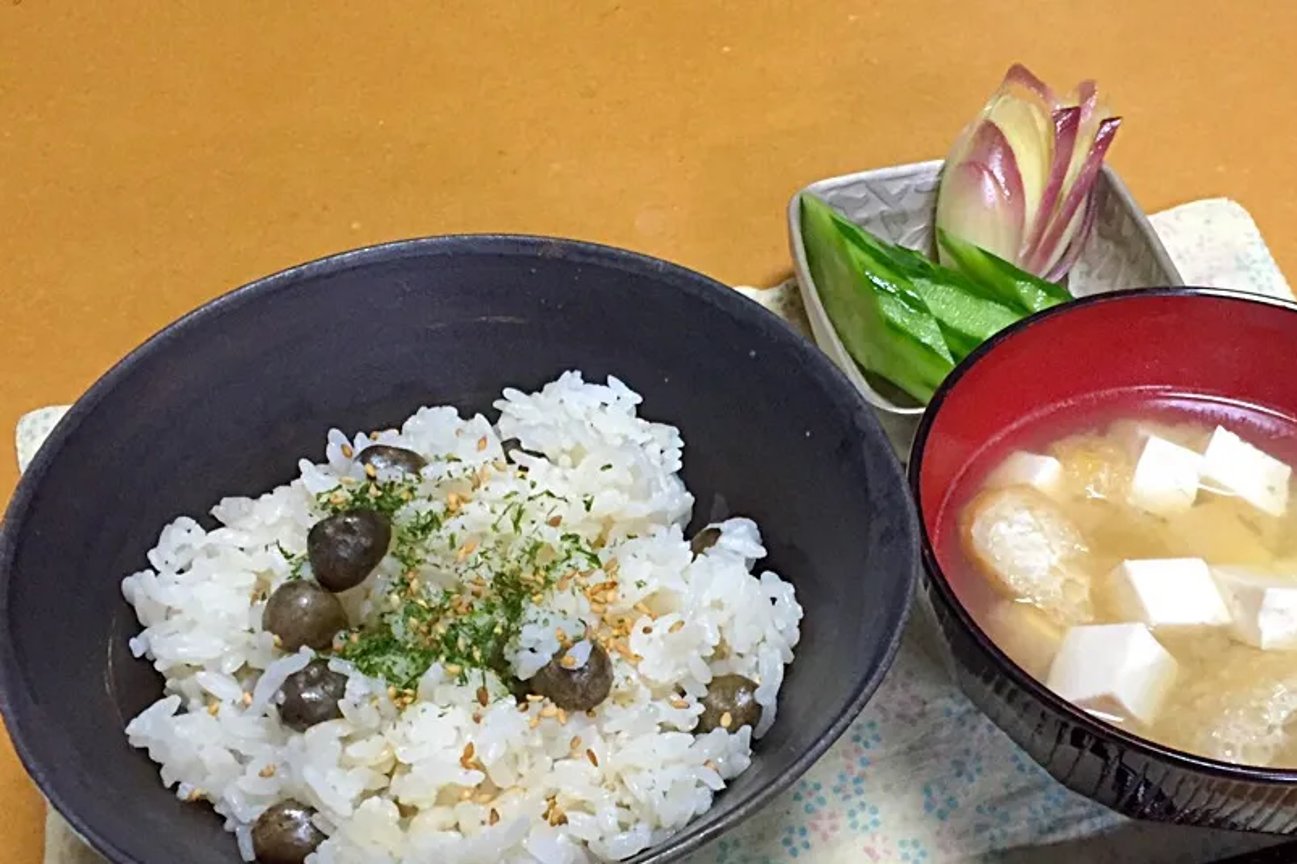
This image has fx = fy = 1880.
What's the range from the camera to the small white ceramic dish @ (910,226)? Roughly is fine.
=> 457 millimeters
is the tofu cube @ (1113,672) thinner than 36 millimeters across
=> yes
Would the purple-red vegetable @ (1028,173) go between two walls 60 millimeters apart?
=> yes
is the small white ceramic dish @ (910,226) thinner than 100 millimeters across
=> yes
